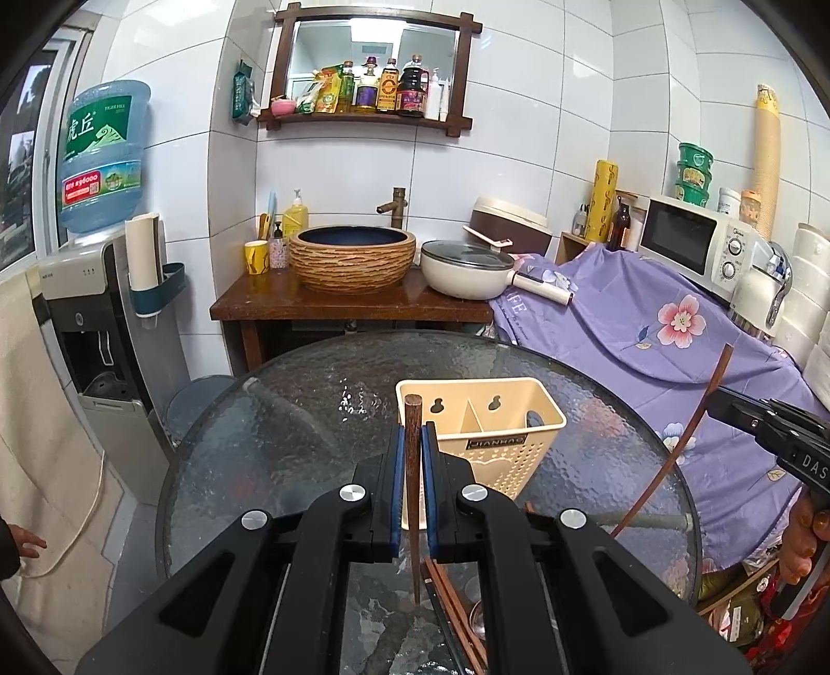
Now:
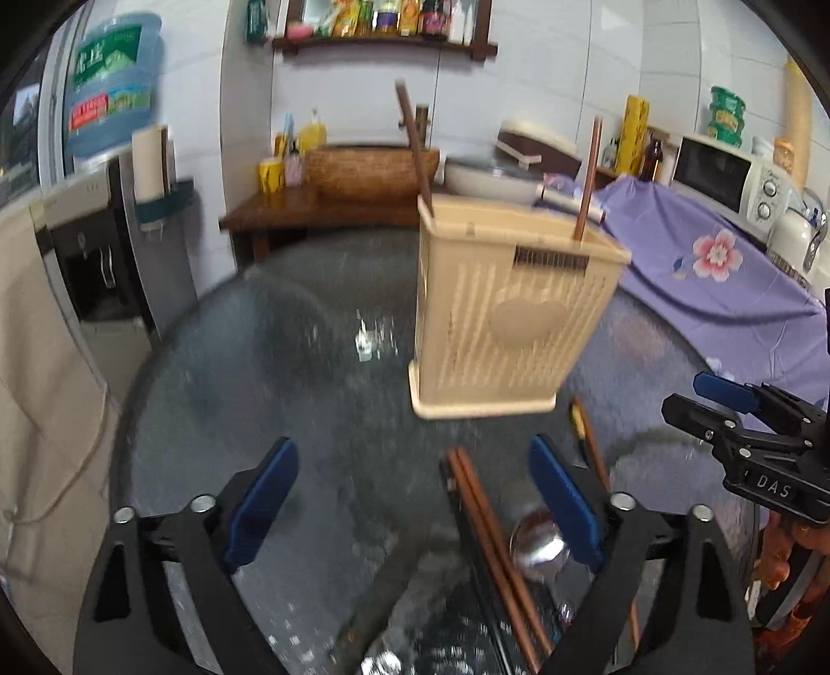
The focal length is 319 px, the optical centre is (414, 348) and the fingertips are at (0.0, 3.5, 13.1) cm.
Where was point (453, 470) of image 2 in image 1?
[430, 573]
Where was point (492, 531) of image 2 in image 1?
[457, 611]
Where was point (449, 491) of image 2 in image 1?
[427, 584]
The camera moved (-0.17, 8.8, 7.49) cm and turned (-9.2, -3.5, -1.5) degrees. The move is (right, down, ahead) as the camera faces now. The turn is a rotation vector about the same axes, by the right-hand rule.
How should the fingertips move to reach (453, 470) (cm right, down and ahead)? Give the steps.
Same point in image 1: (430, 573)
Lens distortion: too large to triangulate
Depth ≈ 21.7 cm
Right of the camera ≈ 2.8 cm
Down from the camera ≈ 8.8 cm
Offset = (right, down, depth) - fingertips = (2.8, 8.8, 21.7) - (0.0, 3.5, 13.1) = (2.8, 5.3, 8.6) cm
Between the fingers? no
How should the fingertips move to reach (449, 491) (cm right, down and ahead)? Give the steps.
Same point in image 1: (427, 584)
Lens distortion: too large to triangulate
Depth ≈ 20.9 cm
Right of the camera ≈ 2.4 cm
Down from the camera ≈ 10.1 cm
Offset = (right, down, depth) - fingertips = (2.4, 10.1, 20.9) - (0.0, 3.5, 13.1) = (2.4, 6.6, 7.8) cm
Between the fingers? no
